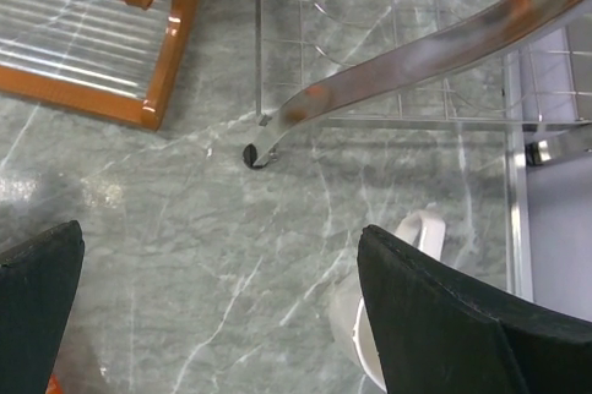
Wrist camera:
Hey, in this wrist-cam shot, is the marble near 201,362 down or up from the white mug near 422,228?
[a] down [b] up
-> [a]
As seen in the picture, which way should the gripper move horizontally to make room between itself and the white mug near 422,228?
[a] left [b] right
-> [a]
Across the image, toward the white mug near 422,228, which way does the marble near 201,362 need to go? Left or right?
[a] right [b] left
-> [a]
